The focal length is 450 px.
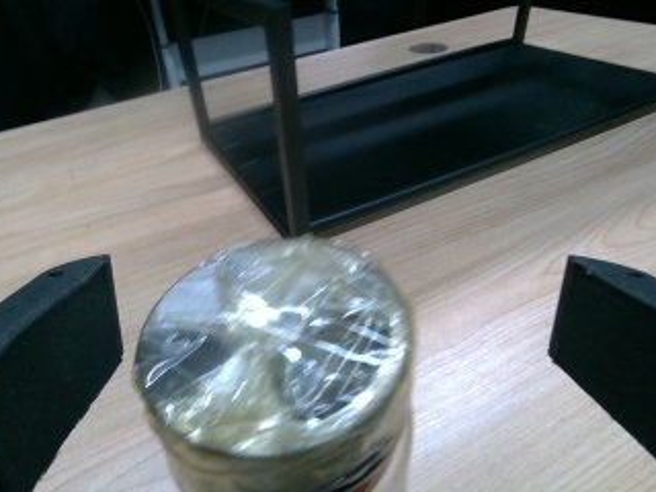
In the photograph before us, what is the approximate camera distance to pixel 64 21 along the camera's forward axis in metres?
1.65

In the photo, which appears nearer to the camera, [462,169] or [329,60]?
[462,169]

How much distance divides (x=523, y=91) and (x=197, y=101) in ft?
0.94

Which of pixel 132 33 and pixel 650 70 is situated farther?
pixel 132 33

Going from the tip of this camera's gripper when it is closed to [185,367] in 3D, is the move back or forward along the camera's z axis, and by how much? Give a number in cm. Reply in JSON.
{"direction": "back", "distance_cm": 2.6}

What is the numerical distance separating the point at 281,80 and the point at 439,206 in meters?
0.15

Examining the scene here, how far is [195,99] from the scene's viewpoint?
0.36m

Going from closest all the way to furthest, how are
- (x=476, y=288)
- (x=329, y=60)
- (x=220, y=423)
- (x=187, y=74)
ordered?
1. (x=220, y=423)
2. (x=476, y=288)
3. (x=187, y=74)
4. (x=329, y=60)

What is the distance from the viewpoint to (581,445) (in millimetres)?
174

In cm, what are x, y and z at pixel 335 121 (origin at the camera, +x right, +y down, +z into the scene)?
(0.6, -10.7, 38.6)

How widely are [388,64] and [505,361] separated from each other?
40.8 cm

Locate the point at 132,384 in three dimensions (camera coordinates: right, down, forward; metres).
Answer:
(-0.090, 0.063, 0.196)

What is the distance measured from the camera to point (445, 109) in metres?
0.39

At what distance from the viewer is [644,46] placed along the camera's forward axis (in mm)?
504

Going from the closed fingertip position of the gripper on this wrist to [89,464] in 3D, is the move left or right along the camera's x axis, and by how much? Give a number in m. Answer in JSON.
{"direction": "left", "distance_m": 0.094}

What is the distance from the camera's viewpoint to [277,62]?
0.622 feet

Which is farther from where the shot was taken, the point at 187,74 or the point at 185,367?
the point at 187,74

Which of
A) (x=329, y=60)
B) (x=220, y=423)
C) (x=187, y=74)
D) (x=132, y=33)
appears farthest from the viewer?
(x=132, y=33)

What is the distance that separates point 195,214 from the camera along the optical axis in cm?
30.4

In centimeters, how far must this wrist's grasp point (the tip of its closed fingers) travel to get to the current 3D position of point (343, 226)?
17.7

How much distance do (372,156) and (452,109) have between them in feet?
0.34

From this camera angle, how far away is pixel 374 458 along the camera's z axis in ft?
0.27

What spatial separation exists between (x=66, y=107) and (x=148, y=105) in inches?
65.69

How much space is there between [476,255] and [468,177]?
0.07 meters

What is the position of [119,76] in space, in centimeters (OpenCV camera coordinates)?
(-89.1, -72.7, 182.4)

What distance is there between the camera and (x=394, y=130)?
36.9cm

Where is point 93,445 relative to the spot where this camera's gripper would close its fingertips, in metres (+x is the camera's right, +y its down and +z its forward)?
(-0.096, 0.075, 0.060)
